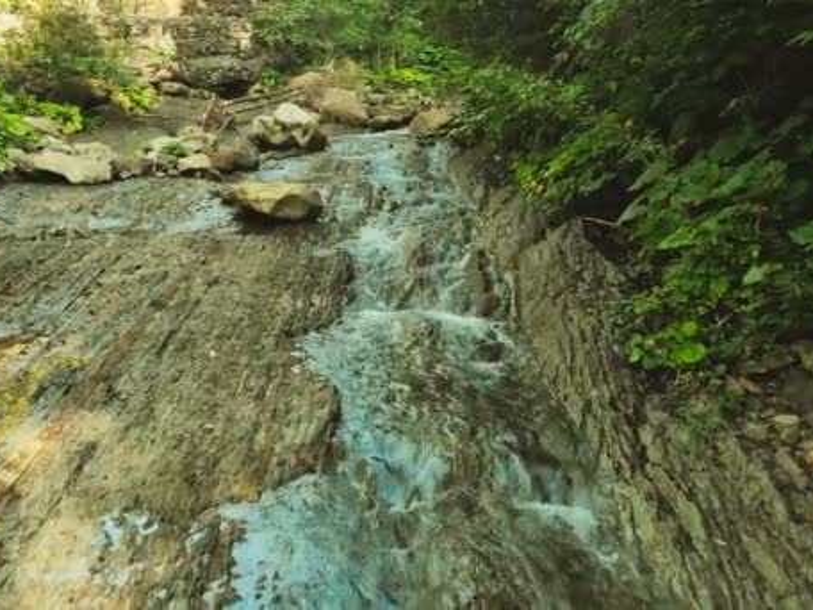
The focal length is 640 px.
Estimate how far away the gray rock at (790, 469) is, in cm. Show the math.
Edges: (771, 452), (807, 487)
Actual size ≈ 20.8 cm
Apparent size = √((807 - 771)² + (487 - 452)²) = 50 px
Depth = focal length × actual size / apparent size = 640 × 20.8 / 50 = 266.2 cm
